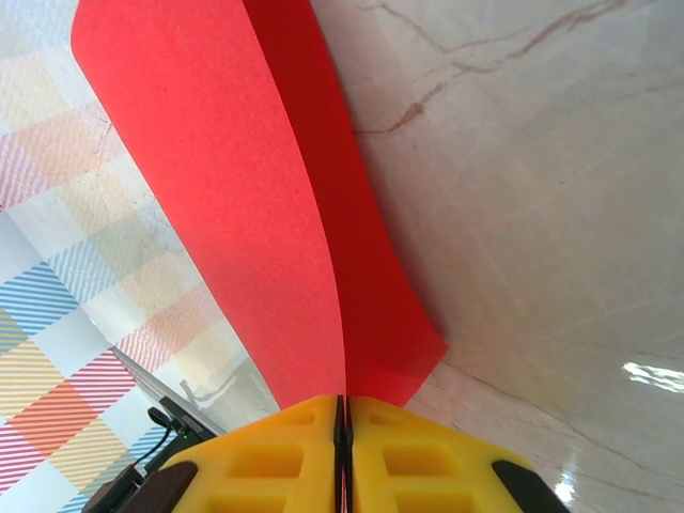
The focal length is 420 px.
Operator: How far does the arm still need to advance before the fingertips are even with the red paper @ (x=219, y=95)? (in millimetres) Tell me briefly.
Robot: Close to 19 mm.
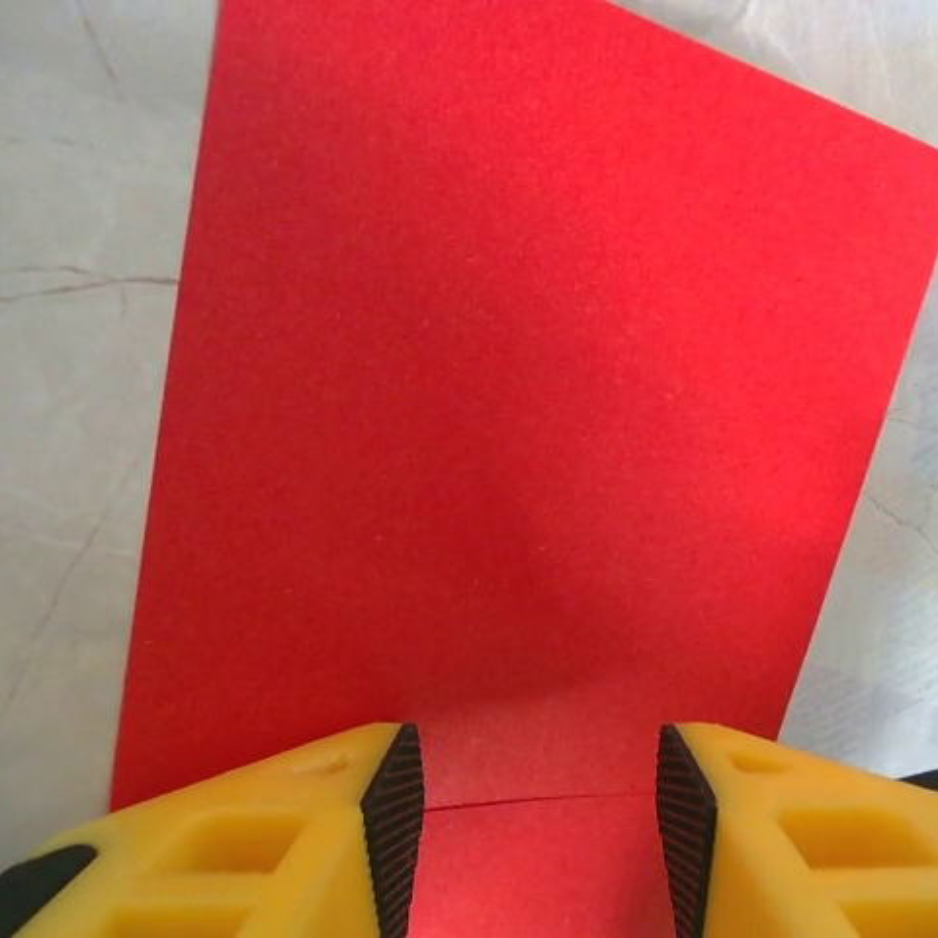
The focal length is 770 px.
Operator: How far does the arm still need to advance before the fingertips are even with the red paper @ (x=550, y=298)? (in millimetres) Tell me briefly.
Robot: Close to 31 mm.
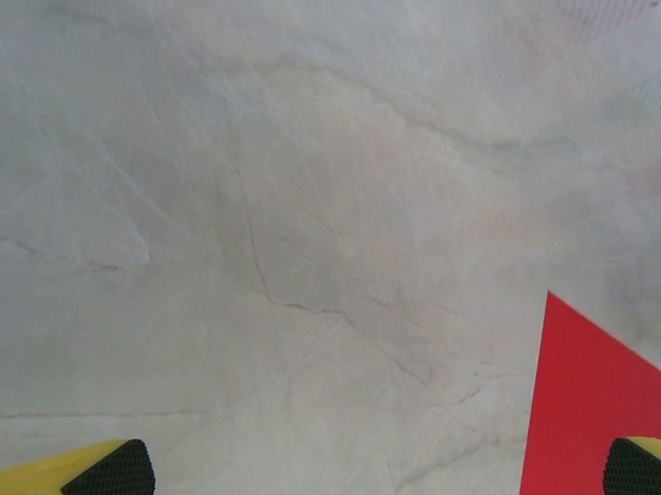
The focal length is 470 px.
Operator: How far does the arm still need to advance before the fingertips are even with the red paper @ (x=597, y=394)? (in millimetres) Tell me briefly.
Robot: Close to 193 mm.
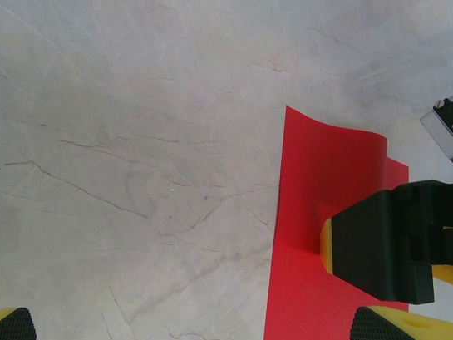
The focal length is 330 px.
Operator: How far does the arm still need to advance before the fingertips are even with the red paper @ (x=335, y=165)? (in millimetres) Tell me briefly.
Robot: Close to 173 mm.
